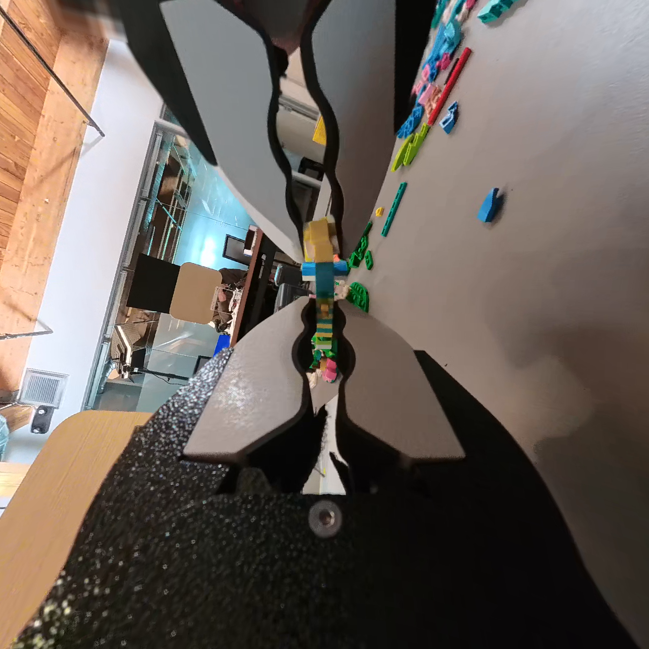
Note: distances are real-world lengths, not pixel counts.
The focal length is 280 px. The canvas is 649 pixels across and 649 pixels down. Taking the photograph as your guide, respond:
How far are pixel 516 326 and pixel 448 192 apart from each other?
0.111 m

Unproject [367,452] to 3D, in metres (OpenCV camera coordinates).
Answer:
(0.011, 0.032, 0.069)

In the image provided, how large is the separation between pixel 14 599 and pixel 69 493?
11.9cm

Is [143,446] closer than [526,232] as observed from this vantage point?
Yes

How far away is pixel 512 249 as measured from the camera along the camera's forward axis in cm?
12.8

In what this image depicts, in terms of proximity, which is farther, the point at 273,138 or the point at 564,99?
the point at 564,99

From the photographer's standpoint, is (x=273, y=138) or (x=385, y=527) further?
(x=273, y=138)

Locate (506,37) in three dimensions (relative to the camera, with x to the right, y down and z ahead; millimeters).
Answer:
(109, -171, 167)

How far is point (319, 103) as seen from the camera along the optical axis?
0.101 m

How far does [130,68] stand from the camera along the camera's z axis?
132.13 inches

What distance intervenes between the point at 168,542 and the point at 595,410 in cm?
11.5

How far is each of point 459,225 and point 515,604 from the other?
0.553ft

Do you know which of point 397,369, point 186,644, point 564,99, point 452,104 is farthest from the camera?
point 452,104

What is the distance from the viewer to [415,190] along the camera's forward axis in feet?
0.750

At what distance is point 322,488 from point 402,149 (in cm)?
32.3

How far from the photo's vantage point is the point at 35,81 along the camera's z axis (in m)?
2.914

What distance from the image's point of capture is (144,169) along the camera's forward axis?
3458 mm

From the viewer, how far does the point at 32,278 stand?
10.352 feet

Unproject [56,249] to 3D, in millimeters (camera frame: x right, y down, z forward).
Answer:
(-3114, -873, 3250)

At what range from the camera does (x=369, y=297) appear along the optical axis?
0.880 feet

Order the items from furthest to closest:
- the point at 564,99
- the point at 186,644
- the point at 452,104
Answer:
the point at 452,104
the point at 564,99
the point at 186,644

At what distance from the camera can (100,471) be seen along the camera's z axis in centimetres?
45.8
